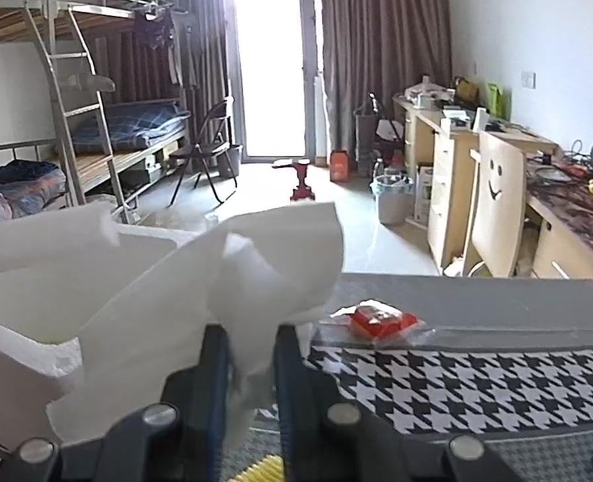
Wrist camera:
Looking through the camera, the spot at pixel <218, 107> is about 2.847 meters away.
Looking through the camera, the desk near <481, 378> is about 0.376 meters away.
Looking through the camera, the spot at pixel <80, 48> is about 1.771 meters away.
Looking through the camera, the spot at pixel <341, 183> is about 3.415 meters away.
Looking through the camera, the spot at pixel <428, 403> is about 0.351 meters away.
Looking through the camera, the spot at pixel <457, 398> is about 0.354 meters away.
